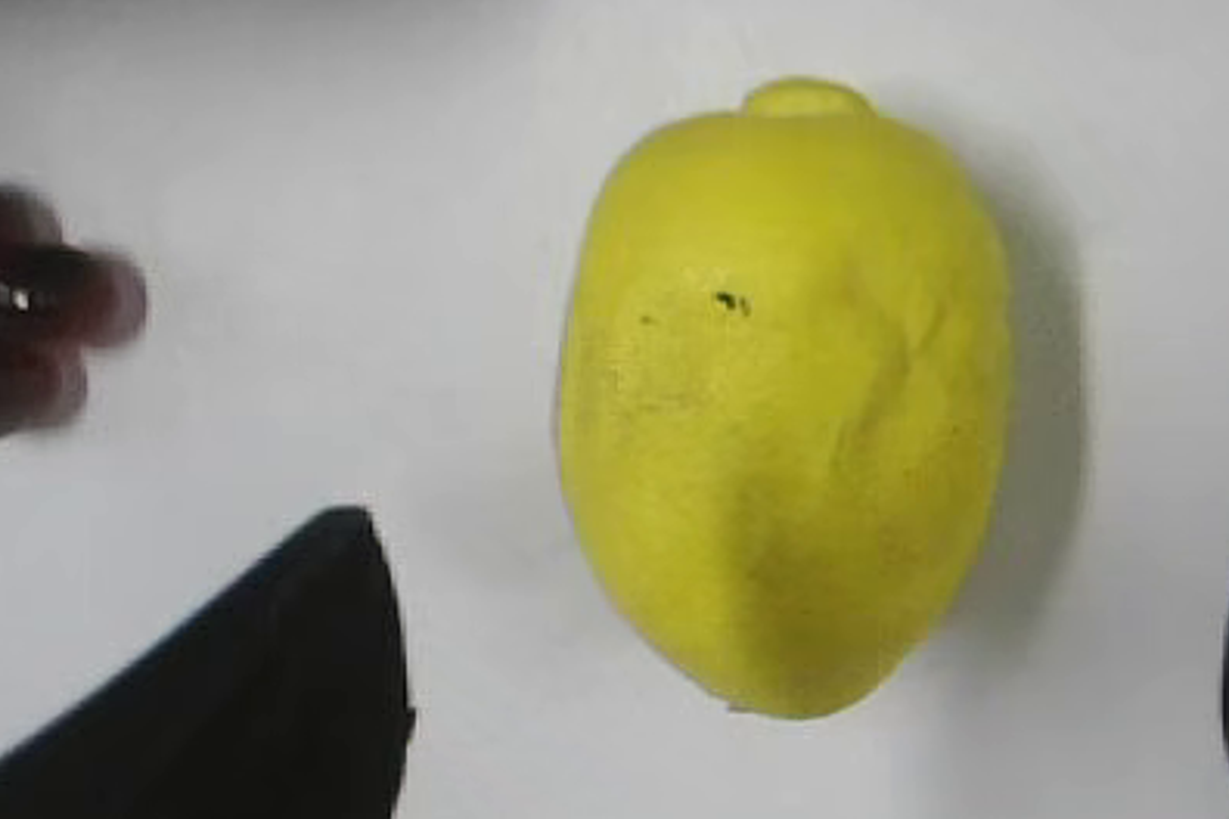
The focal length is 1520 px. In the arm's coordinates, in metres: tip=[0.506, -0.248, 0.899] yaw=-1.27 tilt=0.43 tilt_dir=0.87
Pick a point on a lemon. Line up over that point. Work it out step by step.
Lemon: at (786, 401)
Spot straight below the gripper: (927, 495)
Gap right in the picture ≈ -0.015 m
Gap up in the picture ≈ 0.011 m
Picture right, in the arm's axes = (cos(yaw), sin(yaw)) = (cos(-1.27), sin(-1.27)) = (0.296, -0.955)
Picture up, in the arm's axes = (-sin(yaw), cos(yaw)) = (0.955, 0.296)
Move = gap right * picture right + gap up * picture up = -0.015 * (0.296, -0.955) + 0.011 * (0.955, 0.296) = (0.006, 0.018) m
Target = tip + move = (0.506, -0.248) + (0.006, 0.018) = (0.512, -0.230) m
Distance to move = sqrt(0.006^2 + 0.018^2) = 0.019 m
Lined up before the move (within 0.02 m)? 0.019 < 0.02, so yes
